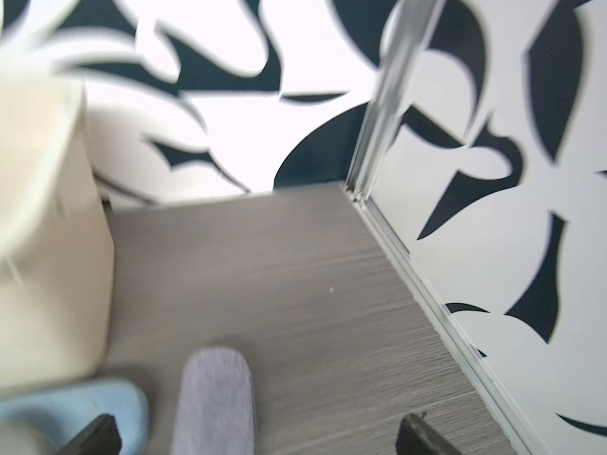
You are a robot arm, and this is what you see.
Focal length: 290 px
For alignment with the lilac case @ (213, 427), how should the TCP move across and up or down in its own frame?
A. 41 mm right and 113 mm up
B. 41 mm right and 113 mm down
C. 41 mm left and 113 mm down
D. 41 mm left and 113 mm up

C. 41 mm left and 113 mm down

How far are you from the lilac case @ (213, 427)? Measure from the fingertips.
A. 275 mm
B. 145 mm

B. 145 mm

